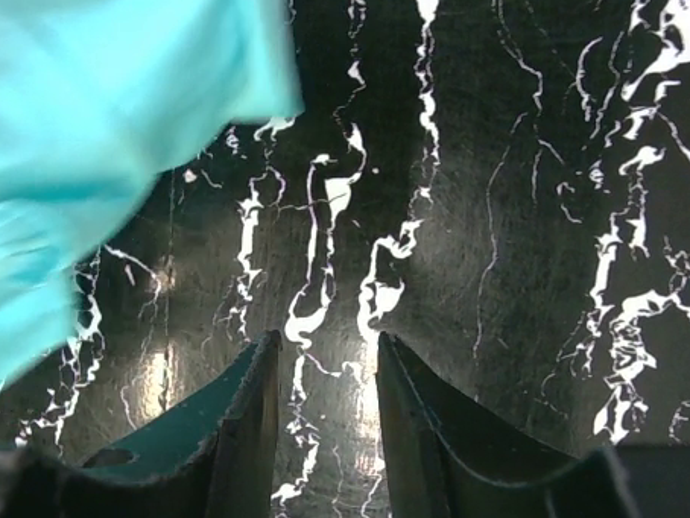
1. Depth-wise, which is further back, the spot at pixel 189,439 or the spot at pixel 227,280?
The spot at pixel 227,280, it's more distant.
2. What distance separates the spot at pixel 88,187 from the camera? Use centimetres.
The camera is 19.8 cm from the spot at pixel 88,187.
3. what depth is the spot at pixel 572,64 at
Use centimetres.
It's 30.2 cm away.
